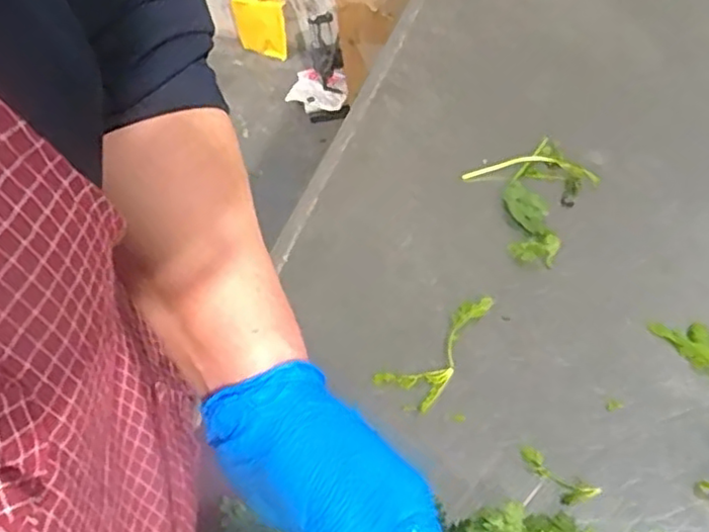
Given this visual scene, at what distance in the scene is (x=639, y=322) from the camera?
535mm

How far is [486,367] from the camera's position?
1.706 feet

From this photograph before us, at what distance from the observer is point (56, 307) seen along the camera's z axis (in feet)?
0.62

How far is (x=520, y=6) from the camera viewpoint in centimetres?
81.9

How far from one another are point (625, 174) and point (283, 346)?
1.543 feet

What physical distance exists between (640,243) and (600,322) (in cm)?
9.7

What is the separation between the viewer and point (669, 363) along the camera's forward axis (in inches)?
20.11

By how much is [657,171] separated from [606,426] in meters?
0.29

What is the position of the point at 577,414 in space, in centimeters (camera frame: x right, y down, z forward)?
(16.4, 10.9, 49.2)

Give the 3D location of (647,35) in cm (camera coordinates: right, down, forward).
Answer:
(32.5, -25.5, 74.0)

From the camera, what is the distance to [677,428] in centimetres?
47.9

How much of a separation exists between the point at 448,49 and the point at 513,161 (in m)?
0.21

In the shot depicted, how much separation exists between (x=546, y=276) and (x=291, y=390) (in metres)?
0.34

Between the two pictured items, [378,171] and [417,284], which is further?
[378,171]

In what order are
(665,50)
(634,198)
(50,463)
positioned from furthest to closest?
1. (665,50)
2. (634,198)
3. (50,463)

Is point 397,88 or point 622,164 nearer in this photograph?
point 622,164

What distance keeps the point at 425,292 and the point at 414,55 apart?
0.35 meters

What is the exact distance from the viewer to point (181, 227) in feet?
1.02

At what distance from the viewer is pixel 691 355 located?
0.51m

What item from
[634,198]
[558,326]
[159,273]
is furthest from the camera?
[634,198]

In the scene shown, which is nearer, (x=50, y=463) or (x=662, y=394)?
(x=50, y=463)

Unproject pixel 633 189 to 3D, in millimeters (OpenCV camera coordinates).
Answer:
(264, -72, 631)

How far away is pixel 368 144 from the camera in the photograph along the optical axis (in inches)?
27.28
